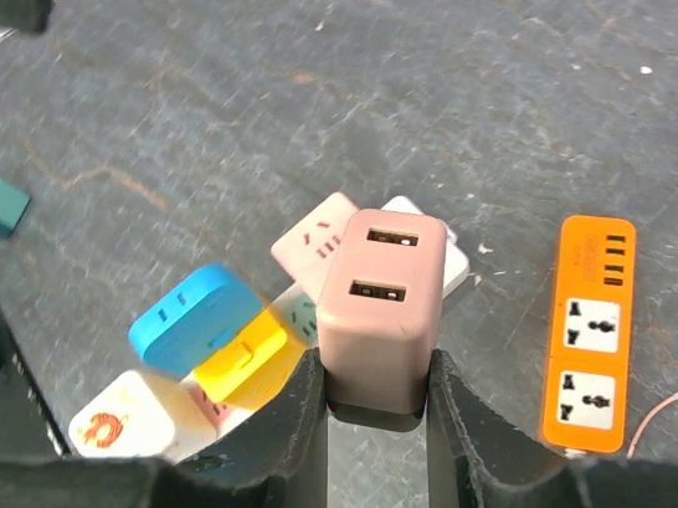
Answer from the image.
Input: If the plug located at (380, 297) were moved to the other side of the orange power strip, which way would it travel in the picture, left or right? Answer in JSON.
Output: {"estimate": "right"}
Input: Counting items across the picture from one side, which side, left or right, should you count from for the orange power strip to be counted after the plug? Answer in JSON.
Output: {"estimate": "left"}
